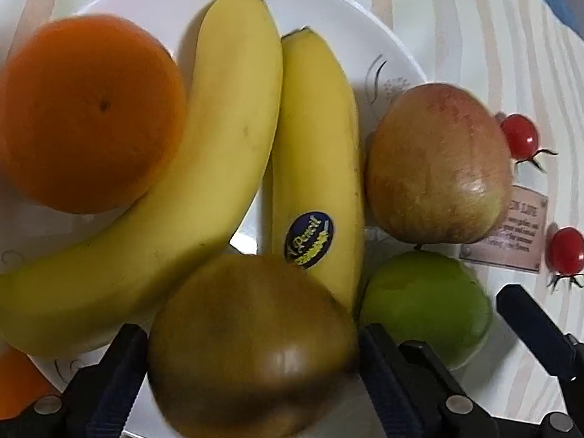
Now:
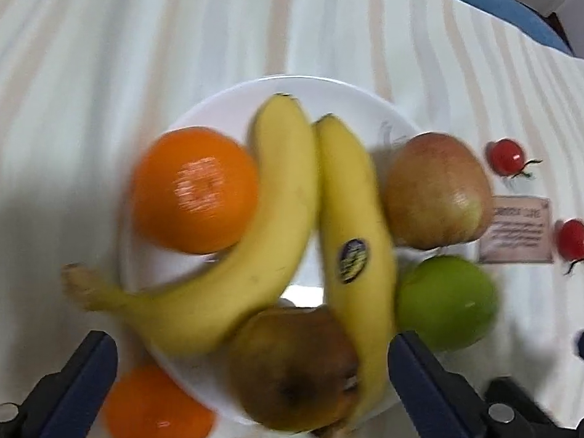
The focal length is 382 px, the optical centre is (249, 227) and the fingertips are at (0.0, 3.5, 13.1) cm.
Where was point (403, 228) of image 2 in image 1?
[390, 210]
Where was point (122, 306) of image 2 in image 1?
out of view
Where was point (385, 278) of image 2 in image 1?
[352, 272]
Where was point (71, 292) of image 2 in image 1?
out of view
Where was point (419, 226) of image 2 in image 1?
[418, 214]
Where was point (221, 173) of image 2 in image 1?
[131, 88]
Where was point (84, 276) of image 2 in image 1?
out of view
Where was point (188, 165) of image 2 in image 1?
[82, 71]
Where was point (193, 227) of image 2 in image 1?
[76, 171]
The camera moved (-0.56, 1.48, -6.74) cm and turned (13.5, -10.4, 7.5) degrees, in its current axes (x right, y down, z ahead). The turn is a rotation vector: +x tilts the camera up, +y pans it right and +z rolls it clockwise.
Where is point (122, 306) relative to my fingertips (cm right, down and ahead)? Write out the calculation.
In image 1: out of view, so can't triangulate
Depth ~ 15.9 cm
Right of the camera ~ -5.5 cm
Down from the camera ~ 3.5 cm
From the fingertips = (right, down, depth) - fingertips = (-5.5, 3.5, 15.9) - (0.0, 3.5, 13.1) = (-5.5, 0.0, 2.8) cm
Would the fingertips close on that exact spot? no
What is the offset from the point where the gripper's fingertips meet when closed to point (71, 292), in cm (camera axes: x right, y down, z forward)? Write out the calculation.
In image 1: out of view, so can't triangulate
Depth ~ 14.8 cm
Right of the camera ~ -7.5 cm
Down from the camera ~ 2.7 cm
From the fingertips = (right, down, depth) - fingertips = (-7.5, 2.7, 14.8) - (0.0, 3.5, 13.1) = (-7.5, -0.8, 1.7) cm
Would the fingertips close on that exact spot? no
